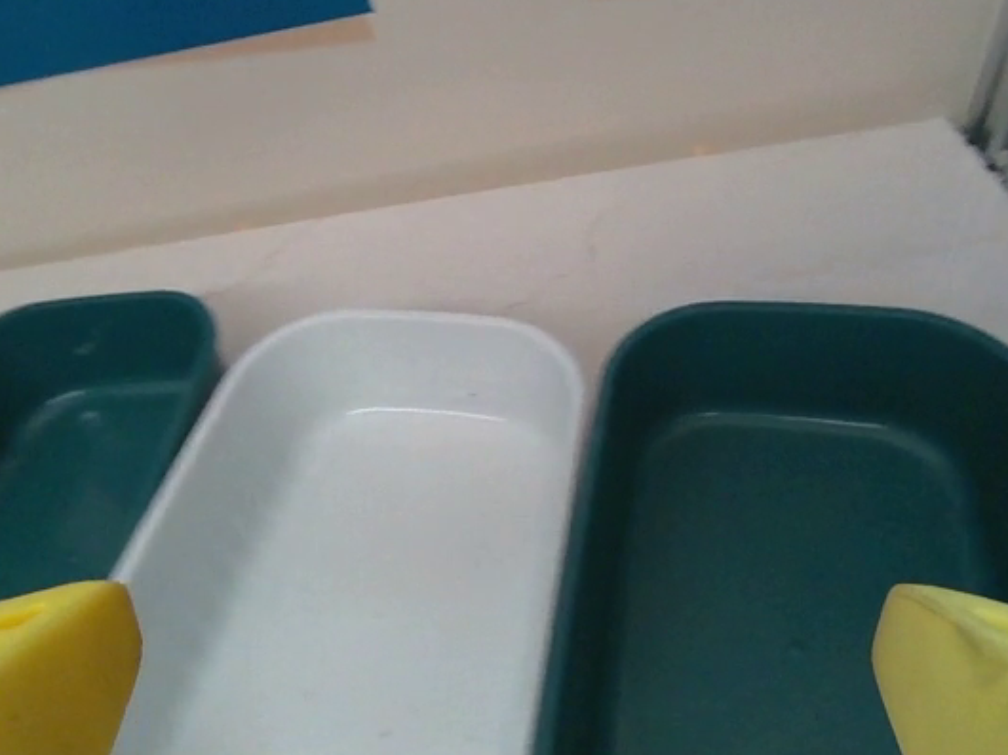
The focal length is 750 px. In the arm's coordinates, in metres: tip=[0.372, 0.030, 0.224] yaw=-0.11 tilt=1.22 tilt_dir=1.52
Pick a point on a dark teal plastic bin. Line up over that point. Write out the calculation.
Dark teal plastic bin: at (794, 459)
Going straight down, the gripper lands: below the picture
Error right in the picture ≈ 0.098 m
Error up in the picture ≈ 0.155 m
Picture right, in the arm's axes = (cos(yaw), sin(yaw)) = (cos(-0.11), sin(-0.11)) = (0.994, -0.110)
Picture up, in the arm's axes = (-sin(yaw), cos(yaw)) = (0.110, 0.994)
Move = error right × picture right + error up × picture up = 0.098 × (0.994, -0.110) + 0.155 × (0.110, 0.994) = (0.114, 0.143) m
Goal = tip + move = (0.372, 0.030) + (0.114, 0.143) = (0.486, 0.173) m
Length of the move = √(0.114² + 0.143²) = 0.183 m
Lined up before moving (within 0.02 m)? 0.183 ≥ 0.02, so no
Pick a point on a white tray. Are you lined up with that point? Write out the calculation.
White tray: at (337, 569)
Going straight down, the gripper lands: below the picture
Error right in the picture ≈ -0.111 m
Error up in the picture ≈ 0.119 m
Picture right, in the arm's axes = (cos(yaw), sin(yaw)) = (cos(-0.11), sin(-0.11)) = (0.994, -0.110)
Picture up, in the arm's axes = (-sin(yaw), cos(yaw)) = (0.110, 0.994)
Move = error right × picture right + error up × picture up = -0.111 × (0.994, -0.110) + 0.119 × (0.110, 0.994) = (-0.097, 0.130) m
Goal = tip + move = (0.372, 0.030) + (-0.097, 0.130) = (0.275, 0.160) m
Length of the move = √((-0.097)² + 0.130²) = 0.162 m
Lined up (within 0.02 m)? 0.162 ≥ 0.02, so no
